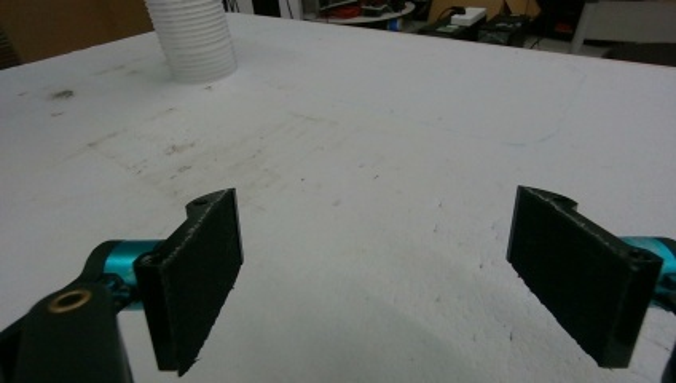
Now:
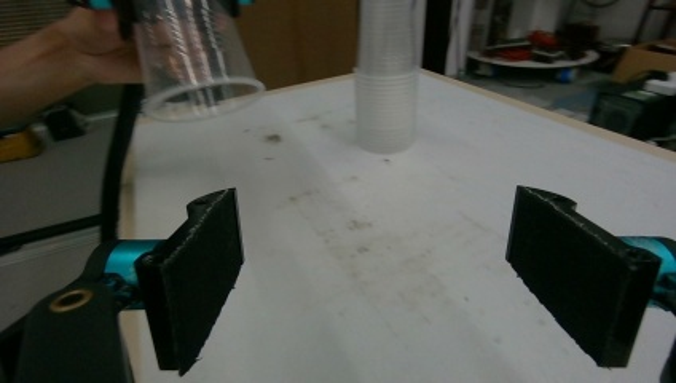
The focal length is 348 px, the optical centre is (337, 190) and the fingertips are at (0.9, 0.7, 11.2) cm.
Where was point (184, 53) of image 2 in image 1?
out of view
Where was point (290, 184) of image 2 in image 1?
[89, 131]
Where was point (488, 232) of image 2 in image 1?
[320, 121]
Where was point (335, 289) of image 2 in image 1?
[151, 213]
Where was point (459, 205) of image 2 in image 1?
[290, 107]
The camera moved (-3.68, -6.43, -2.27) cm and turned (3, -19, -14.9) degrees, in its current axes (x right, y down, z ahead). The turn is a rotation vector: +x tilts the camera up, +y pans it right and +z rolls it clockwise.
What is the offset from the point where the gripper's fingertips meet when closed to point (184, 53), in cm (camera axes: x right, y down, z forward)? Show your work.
Match in image 1: out of view, so can't triangulate
Depth by eye ≈ 18.3 cm
Right of the camera = (x − centre x) × depth / focal length = (184 − 337) × 18.3 / 348 = -8.0 cm
Down from the camera = (y − centre y) × depth / focal length = (53 − 190) × 18.3 / 348 = -7.2 cm
Offset = (right, down, depth) − fingertips = (-8.0, -7.2, 18.3) − (0.9, 0.7, 11.2) = (-8.9, -7.9, 7.1) cm
Is that point where the fingertips would close? no
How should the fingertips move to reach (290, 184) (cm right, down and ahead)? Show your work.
Match in image 1: (89, 131)
Lens distortion: small
With the camera's turn undone = (89, 131) rotated by (-3, 19, 14.9) degrees = (251, 118)
Parallax in y = 118 − 184 = -66 px
Pixels from centre = 118 − 190 = -72 px
Depth = (focal length × move down − pixels from centre × move ahead) / parallax = (348 × (-6.43) − (-72) × (-2.27)) / (-66) = (-2237.64 − 163.44) / (-66) = -2401.08 / (-66) = 36.4 cm
Right of the camera = (x − centre x) × depth / focal length = (290 − 337) × 36.4 / 348 = -4.9 cm
Down from the camera = (y − centre y) × depth / focal length = (184 − 190) × 36.4 / 348 = -0.6 cm
Offset = (right, down, depth) − fingertips = (-4.9, -0.6, 36.4) − (0.9, 0.7, 11.2) = (-5.8, -1.3, 25.2) cm
Is that point where the fingertips would close? no
